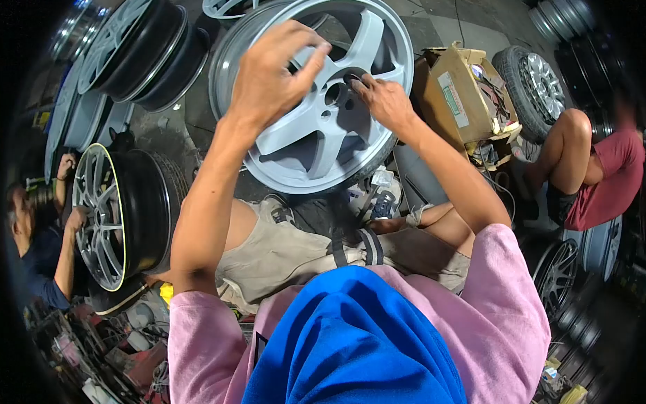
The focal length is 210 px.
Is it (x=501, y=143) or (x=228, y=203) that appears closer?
(x=228, y=203)

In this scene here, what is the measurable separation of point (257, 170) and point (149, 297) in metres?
1.366

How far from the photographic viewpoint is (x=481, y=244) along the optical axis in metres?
0.238

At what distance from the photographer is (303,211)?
2.543ft

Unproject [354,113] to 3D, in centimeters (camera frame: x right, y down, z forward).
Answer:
(7.2, -21.0, 47.3)

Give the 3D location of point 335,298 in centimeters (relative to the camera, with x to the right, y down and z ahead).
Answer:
(1.5, 12.1, 24.9)

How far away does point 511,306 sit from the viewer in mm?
141

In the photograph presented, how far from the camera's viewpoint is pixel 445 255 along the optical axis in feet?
1.303

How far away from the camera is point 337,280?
28.6cm

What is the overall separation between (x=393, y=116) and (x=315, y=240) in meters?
0.305

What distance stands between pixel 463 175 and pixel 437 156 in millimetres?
57

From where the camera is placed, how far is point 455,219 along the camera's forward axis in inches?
16.33

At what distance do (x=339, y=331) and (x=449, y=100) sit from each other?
2.311 ft

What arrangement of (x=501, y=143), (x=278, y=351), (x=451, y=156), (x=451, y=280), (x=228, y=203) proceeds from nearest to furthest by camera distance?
(x=278, y=351) < (x=228, y=203) < (x=451, y=156) < (x=451, y=280) < (x=501, y=143)

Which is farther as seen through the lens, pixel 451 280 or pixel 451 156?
pixel 451 280

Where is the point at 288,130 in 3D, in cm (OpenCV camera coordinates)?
(-6.1, -12.7, 36.4)

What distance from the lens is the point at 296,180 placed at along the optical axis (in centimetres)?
50.0

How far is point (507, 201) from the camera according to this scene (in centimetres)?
70.1

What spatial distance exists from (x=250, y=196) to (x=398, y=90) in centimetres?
63.1

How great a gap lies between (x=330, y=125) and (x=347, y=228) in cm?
43.4

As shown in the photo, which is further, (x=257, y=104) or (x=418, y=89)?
(x=418, y=89)

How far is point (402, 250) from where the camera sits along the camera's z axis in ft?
1.542

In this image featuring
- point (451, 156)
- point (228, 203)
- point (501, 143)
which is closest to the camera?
point (228, 203)
